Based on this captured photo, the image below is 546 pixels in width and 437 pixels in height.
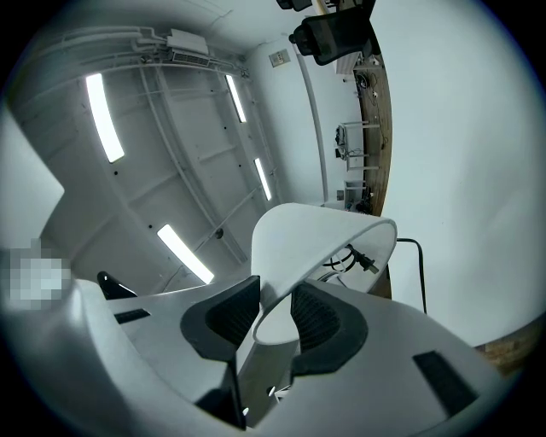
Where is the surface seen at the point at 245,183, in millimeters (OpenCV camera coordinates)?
(-895, -950, 3775)

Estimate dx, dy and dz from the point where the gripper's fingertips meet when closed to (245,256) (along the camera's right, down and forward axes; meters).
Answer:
(-0.860, 1.179, 3.507)

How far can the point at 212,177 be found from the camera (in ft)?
9.028

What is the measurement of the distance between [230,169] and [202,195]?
110.9 cm

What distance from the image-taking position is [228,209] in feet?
10.643

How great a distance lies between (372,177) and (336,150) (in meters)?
1.242

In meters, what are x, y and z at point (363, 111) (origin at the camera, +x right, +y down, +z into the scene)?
(2.488, -2.886, 2.588)

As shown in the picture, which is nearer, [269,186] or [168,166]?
[168,166]

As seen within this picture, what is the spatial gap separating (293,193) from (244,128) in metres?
2.923

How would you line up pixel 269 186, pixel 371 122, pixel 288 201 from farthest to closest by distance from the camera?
pixel 288 201 → pixel 269 186 → pixel 371 122

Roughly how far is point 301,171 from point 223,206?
292.8 cm

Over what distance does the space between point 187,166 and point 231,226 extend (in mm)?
1833

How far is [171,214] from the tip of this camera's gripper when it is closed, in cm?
273.3

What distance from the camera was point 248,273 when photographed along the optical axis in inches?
130.57

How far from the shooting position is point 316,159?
156.79 inches

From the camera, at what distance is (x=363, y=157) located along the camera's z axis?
332.7cm

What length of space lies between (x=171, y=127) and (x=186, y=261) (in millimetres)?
2360

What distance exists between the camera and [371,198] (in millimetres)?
3125

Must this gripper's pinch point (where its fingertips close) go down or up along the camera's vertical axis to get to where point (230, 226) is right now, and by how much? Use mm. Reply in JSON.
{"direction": "down", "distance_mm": 271}

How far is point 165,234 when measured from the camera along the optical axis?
1.340 m

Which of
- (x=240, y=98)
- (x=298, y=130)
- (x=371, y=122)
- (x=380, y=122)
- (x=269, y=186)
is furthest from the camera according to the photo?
(x=269, y=186)

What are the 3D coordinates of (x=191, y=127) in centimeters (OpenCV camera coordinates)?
(-174.7, -182.2, 211.7)

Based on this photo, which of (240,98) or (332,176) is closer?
(240,98)

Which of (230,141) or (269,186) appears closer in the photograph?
(230,141)

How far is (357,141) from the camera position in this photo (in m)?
3.142

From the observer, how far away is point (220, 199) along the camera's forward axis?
3002 mm

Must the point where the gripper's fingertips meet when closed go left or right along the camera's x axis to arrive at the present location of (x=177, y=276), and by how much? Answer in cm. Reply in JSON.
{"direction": "left", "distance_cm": 147.9}
